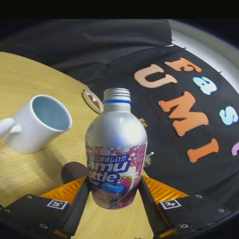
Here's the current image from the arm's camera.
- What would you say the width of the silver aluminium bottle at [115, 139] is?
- 6.0 cm
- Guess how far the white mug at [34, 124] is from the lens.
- 13.2 cm
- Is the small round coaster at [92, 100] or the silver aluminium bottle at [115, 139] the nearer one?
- the silver aluminium bottle
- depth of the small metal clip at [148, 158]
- 65.2 cm
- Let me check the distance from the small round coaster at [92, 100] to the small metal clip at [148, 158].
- 48.8 cm
